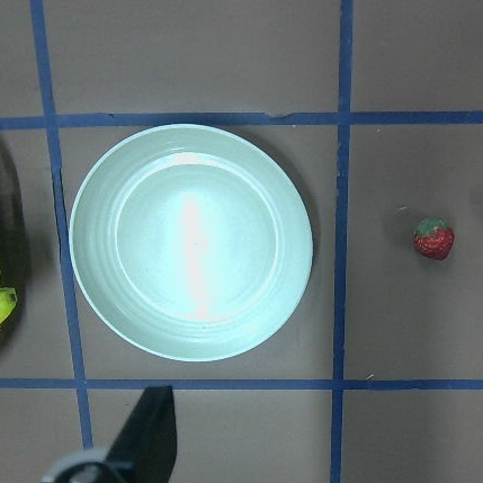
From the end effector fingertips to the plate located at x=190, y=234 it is 30.9 cm.
